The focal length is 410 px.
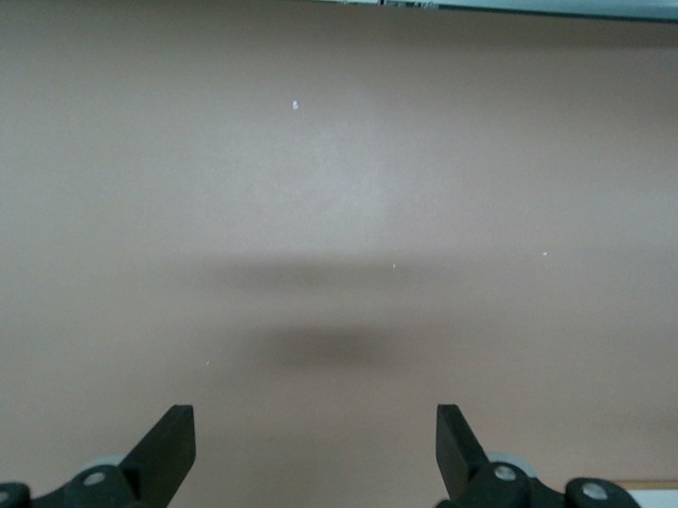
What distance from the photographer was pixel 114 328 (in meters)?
0.421

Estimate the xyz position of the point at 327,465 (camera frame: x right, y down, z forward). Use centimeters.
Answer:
(-1.6, 22.7, 44.9)

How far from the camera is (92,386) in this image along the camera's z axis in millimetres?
428

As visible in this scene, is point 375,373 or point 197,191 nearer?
point 197,191

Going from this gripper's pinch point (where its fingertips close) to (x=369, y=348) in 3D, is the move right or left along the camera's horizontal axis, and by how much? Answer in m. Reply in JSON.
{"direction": "right", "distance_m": 0.039}

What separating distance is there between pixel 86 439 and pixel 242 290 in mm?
235

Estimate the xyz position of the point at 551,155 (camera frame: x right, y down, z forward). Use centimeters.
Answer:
(21.5, -10.7, 42.0)

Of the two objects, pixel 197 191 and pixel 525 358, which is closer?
pixel 197 191

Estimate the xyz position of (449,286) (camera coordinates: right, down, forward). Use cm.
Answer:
(11.3, 2.9, 43.2)

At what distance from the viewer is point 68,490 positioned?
101 mm

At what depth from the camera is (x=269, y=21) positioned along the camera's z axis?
0.394m

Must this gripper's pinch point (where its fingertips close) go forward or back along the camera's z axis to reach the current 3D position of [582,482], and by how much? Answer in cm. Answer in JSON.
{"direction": "back", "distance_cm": 6.5}

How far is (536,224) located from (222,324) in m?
0.343

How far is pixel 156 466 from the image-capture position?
0.396 feet

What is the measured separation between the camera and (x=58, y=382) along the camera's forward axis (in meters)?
0.426

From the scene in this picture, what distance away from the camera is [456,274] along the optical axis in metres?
0.431

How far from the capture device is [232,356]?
0.430 m

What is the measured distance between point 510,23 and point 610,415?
0.435 metres

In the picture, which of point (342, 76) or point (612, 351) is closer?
point (342, 76)

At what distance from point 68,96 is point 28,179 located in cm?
9.0

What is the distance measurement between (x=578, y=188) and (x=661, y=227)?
10.2 centimetres

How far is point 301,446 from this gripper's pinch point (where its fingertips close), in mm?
317

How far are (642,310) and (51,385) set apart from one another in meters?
0.638

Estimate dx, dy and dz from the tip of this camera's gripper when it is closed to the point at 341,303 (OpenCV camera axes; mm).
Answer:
(10, -16, 264)

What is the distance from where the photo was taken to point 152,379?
1.409 ft
